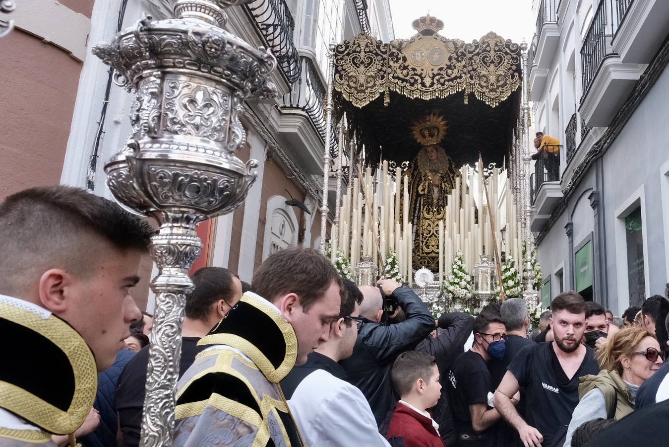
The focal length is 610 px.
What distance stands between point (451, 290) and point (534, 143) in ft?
28.8

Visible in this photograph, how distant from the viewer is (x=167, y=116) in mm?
1418

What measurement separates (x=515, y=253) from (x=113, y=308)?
5.84 metres

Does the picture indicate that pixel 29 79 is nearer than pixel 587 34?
Yes

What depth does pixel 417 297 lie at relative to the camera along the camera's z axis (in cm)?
365

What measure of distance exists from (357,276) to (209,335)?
193 inches

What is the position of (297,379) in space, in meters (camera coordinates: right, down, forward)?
(-0.15, 0.64, 2.47)

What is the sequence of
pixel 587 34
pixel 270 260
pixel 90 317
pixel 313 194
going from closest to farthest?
pixel 90 317 < pixel 270 260 < pixel 587 34 < pixel 313 194

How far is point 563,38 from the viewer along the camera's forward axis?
13328mm

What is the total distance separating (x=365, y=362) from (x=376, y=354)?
0.28ft

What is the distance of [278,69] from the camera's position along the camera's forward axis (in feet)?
26.3

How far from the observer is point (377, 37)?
19.9 meters

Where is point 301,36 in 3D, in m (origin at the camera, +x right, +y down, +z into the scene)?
(-0.57, -3.19, 10.31)

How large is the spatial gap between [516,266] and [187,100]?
5572mm

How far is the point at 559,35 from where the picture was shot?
538 inches

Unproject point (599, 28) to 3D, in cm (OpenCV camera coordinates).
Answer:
(393, -290, 898)

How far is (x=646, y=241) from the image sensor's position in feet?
24.8

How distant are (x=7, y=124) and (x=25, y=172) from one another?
35 centimetres

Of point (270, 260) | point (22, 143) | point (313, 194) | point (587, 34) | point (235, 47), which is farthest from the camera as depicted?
point (313, 194)

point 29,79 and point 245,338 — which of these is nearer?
point 245,338

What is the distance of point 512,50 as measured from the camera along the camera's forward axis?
721cm

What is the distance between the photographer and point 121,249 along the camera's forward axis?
1.24m

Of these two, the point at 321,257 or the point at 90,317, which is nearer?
the point at 90,317
